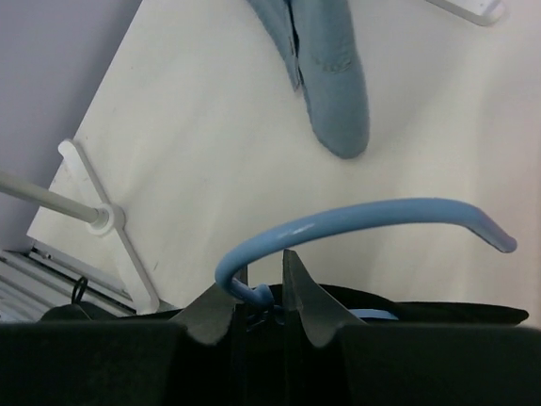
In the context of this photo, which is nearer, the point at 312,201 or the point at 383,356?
the point at 383,356

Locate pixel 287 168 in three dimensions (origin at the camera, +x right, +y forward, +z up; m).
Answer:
(0.026, 0.569, 0.053)

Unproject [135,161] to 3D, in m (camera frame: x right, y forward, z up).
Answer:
(-0.237, 0.650, 0.073)

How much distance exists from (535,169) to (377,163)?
200mm

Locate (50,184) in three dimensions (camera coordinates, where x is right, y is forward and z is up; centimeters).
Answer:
(-43.6, 72.6, 3.7)

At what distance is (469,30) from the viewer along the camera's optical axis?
0.552m

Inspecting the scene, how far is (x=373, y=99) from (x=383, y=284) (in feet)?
0.910

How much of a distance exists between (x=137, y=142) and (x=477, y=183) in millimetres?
548

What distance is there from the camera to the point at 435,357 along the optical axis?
0.032m

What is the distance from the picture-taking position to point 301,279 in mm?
110

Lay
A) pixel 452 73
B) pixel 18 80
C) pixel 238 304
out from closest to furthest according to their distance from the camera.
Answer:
1. pixel 238 304
2. pixel 452 73
3. pixel 18 80

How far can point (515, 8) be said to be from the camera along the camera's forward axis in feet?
1.780

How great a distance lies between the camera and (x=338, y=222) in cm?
8.4

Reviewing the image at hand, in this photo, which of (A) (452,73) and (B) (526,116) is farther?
(A) (452,73)

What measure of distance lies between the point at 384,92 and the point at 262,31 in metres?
0.250

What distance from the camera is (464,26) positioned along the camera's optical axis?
556 mm

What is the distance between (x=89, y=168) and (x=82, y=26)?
0.877 ft

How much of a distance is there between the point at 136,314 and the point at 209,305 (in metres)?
0.511

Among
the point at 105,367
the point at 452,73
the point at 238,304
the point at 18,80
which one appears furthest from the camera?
the point at 18,80

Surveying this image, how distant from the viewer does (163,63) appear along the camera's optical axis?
2.286 ft

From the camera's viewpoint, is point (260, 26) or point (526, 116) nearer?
point (526, 116)

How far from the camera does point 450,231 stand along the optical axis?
0.480 m

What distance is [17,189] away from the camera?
1.472 ft
